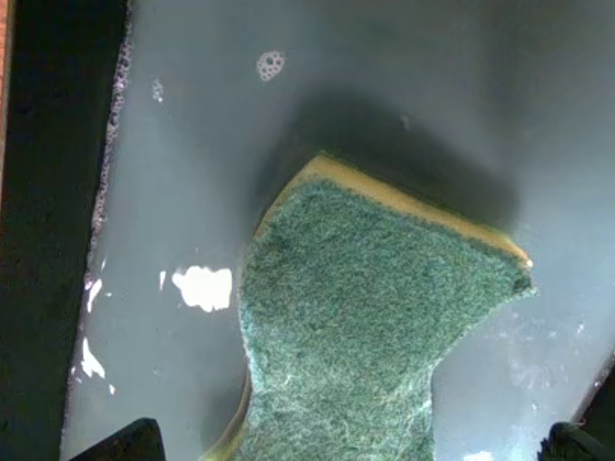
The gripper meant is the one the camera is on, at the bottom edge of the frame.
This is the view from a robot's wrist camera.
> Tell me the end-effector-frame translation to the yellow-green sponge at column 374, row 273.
0.6 centimetres right, 2.1 centimetres up and 3.3 centimetres forward
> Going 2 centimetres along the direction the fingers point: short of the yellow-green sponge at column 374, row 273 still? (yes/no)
yes
